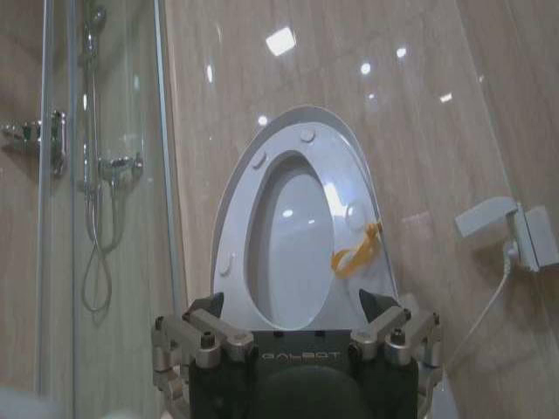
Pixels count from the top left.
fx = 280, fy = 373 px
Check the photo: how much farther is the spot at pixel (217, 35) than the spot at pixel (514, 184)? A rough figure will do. 21 in more distance.
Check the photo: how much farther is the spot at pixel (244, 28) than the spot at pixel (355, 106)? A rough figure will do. 10 in more distance.
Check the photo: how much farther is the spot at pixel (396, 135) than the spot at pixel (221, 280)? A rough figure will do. 7 in more distance.
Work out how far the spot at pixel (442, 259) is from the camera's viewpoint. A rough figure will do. Approximately 29 in.
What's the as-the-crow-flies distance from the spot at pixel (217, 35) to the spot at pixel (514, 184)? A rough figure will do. Around 43 in, point to point.
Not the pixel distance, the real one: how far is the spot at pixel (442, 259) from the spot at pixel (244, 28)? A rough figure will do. About 37 in apart.
